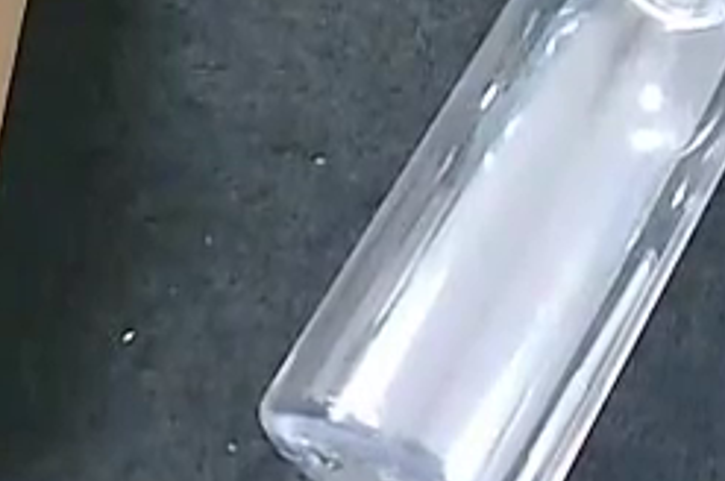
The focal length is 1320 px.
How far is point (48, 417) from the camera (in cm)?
21.6
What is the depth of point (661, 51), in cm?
20.0
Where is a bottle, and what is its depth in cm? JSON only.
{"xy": [450, 373], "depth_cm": 18.0}
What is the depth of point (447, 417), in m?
0.18
